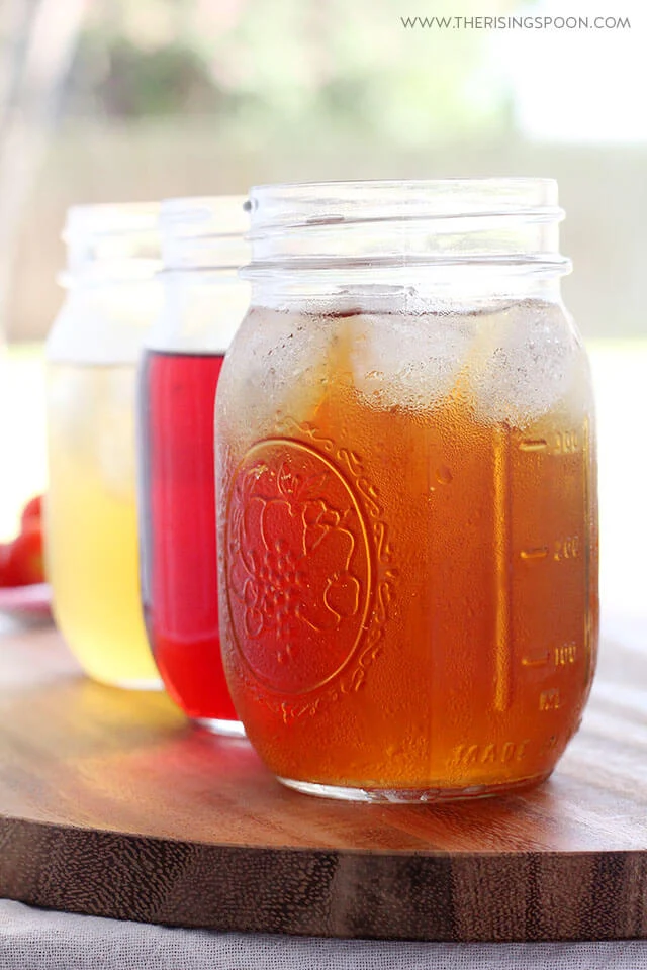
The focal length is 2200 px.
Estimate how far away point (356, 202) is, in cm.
46.2
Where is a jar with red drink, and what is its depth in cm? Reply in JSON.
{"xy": [187, 451], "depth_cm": 52.0}
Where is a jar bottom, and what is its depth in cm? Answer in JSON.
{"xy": [413, 792], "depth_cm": 46.7}
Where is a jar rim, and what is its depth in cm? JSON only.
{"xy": [401, 200], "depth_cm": 45.8}
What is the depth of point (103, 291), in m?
0.57
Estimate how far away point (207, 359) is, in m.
0.52
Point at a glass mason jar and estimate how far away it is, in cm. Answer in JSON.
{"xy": [408, 492], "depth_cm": 45.3}
